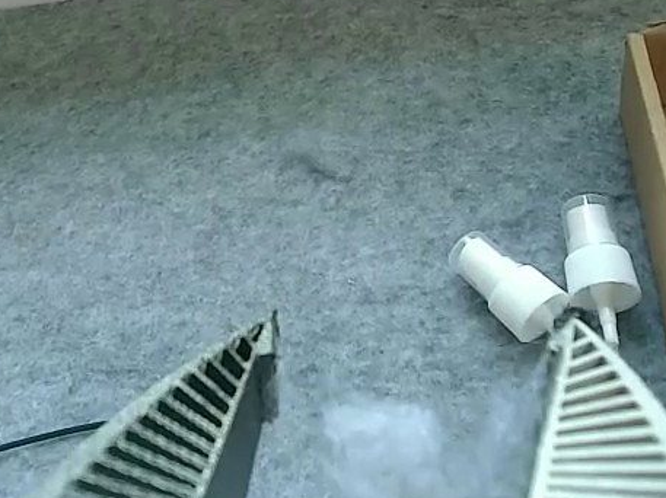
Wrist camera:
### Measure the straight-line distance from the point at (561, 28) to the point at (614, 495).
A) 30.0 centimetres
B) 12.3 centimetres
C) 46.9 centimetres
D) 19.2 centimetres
A) 30.0 centimetres

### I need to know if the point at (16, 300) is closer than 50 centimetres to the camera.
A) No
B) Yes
B) Yes

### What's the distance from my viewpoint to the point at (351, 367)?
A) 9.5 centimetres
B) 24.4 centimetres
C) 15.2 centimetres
B) 24.4 centimetres

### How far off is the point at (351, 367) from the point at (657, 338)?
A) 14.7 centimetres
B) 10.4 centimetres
B) 10.4 centimetres

